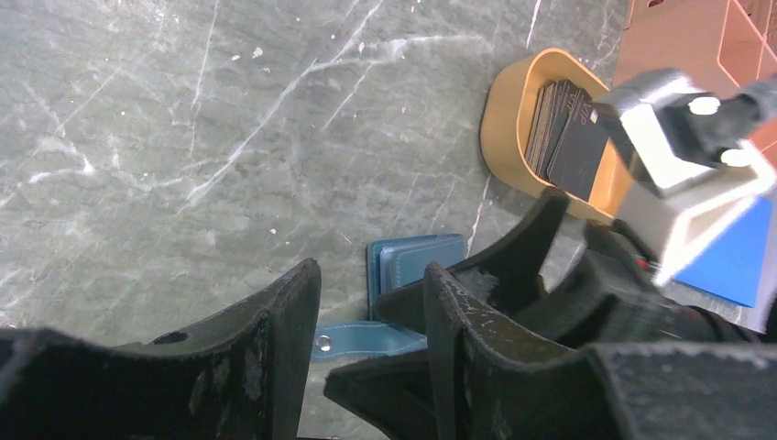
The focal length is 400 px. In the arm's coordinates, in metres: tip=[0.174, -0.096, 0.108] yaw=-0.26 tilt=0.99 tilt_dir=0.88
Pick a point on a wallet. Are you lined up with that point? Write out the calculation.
Wallet: pixel (400, 257)
Spot straight below the gripper: (284, 247)
Error right in the picture ~ 0.072 m
Error up in the picture ~ -0.008 m
Picture right, in the arm's axes = (cos(yaw), sin(yaw)) = (cos(-0.26), sin(-0.26)) = (0.966, -0.257)
Picture up, in the arm's axes = (-sin(yaw), cos(yaw)) = (0.257, 0.966)
Move = error right * picture right + error up * picture up = 0.072 * (0.966, -0.257) + (-0.008) * (0.257, 0.966) = (0.067, -0.026) m
New position = tip + move = (0.174, -0.096) + (0.067, -0.026) = (0.241, -0.122) m
Distance to move = sqrt(0.067**2 + (-0.026)**2) = 0.072 m
Lined up (within 0.02 m)? 0.072 >= 0.02, so no
